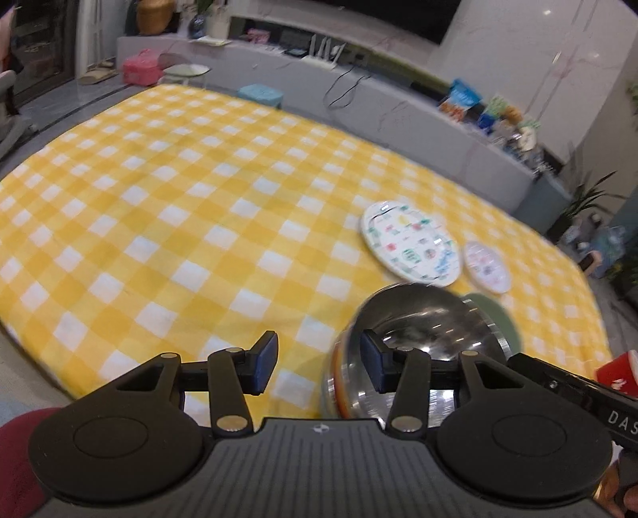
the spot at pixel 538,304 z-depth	40.2cm
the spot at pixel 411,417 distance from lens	6.2cm
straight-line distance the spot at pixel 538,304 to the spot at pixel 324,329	38.9cm
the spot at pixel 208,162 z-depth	38.0cm
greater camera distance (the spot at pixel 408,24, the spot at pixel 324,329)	the spot at pixel 408,24
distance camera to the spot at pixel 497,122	147.3cm
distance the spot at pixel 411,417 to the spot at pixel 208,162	40.7cm
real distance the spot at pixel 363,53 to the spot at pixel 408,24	36.4cm
